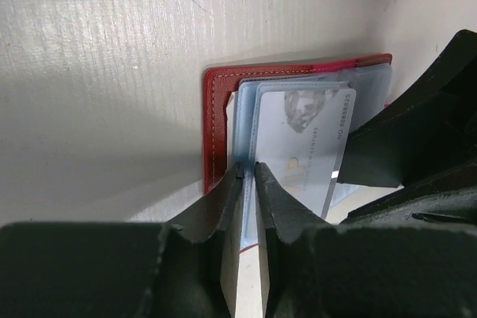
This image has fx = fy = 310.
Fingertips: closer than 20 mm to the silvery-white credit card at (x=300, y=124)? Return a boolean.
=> false
